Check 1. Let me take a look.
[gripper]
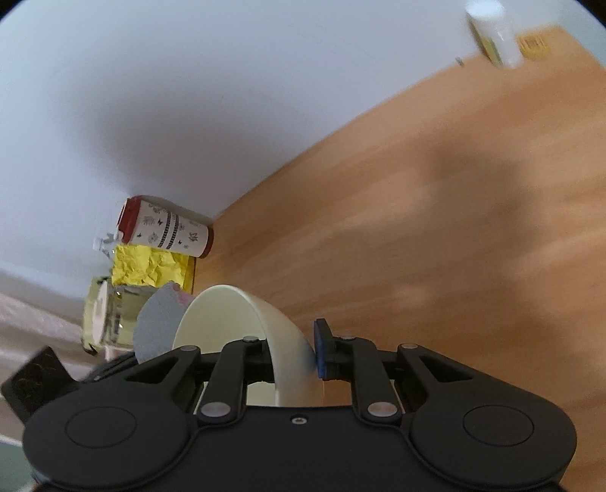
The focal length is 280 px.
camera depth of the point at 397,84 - 10.7 inches
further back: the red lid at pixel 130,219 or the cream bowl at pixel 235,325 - The red lid
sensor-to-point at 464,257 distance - 8.2 inches
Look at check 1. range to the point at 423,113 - 10.2 inches
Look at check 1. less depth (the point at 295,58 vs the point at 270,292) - The point at 295,58
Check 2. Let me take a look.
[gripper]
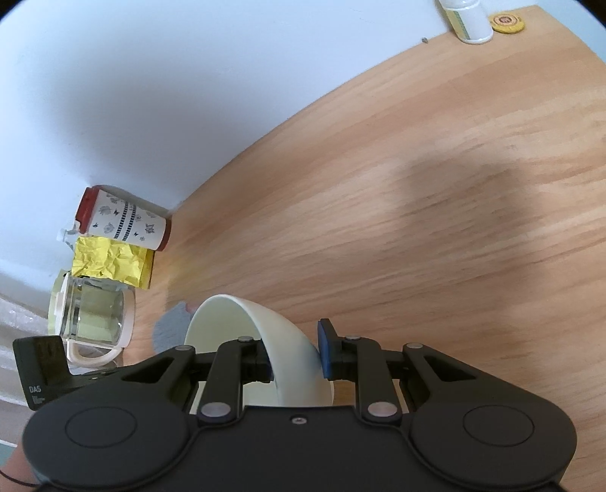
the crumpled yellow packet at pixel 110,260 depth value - 19.2 inches
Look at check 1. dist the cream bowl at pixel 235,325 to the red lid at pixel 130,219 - 14.7 inches
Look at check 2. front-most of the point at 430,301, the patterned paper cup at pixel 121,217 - The point at 430,301
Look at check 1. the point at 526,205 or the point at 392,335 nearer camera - The point at 526,205
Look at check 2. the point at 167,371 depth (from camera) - 2.8 inches
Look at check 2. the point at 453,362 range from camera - 3.0 inches
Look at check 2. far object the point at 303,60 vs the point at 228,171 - The point at 228,171
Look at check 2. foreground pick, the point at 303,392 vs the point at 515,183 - The point at 303,392
